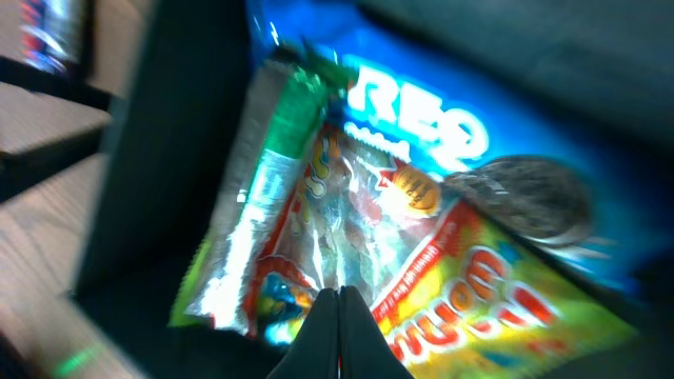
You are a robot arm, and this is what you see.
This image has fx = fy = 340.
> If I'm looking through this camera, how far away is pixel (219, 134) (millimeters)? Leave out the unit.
174
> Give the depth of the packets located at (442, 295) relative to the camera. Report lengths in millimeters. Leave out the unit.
139
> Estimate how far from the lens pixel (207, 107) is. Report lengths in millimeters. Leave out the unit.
158
